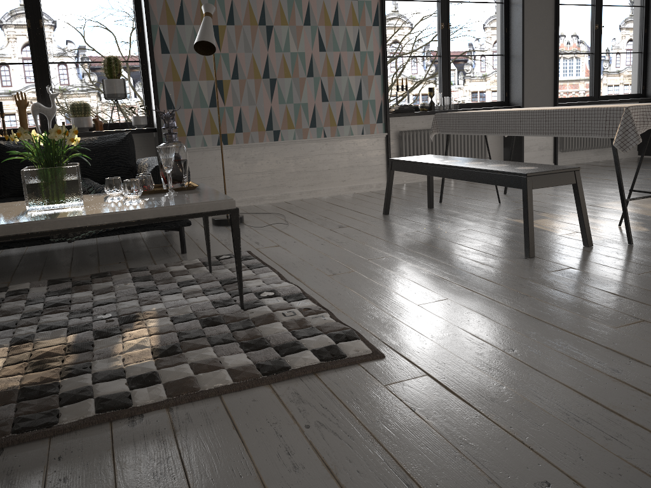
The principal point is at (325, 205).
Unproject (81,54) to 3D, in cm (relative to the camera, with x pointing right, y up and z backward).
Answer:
(-1407, 873, -3246)

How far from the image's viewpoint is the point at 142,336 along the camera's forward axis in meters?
2.18

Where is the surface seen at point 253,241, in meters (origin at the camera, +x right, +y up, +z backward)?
(-0.49, -0.24, -3.87)

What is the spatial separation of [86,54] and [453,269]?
1345 inches

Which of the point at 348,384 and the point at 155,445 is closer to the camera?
the point at 155,445

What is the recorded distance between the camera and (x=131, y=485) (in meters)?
1.33

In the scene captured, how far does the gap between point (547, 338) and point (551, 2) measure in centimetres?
563

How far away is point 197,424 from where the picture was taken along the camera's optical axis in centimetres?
158

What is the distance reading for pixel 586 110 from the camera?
11.0 feet

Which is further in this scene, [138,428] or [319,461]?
[138,428]

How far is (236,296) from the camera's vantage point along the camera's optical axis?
8.62ft

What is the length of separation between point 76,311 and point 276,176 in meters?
3.11

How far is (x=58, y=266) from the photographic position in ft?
11.4

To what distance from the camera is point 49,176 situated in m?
2.33

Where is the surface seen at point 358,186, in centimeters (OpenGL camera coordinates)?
(35, 20, -586)

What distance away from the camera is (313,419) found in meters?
1.57

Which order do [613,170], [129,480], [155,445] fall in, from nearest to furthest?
[129,480]
[155,445]
[613,170]

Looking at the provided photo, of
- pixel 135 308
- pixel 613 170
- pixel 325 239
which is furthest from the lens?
pixel 613 170

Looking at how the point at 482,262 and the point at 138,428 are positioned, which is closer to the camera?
the point at 138,428

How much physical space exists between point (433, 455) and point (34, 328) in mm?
1790

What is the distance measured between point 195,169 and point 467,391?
13.1 feet

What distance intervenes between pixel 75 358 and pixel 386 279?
1.45 meters

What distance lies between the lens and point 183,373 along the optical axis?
6.05ft
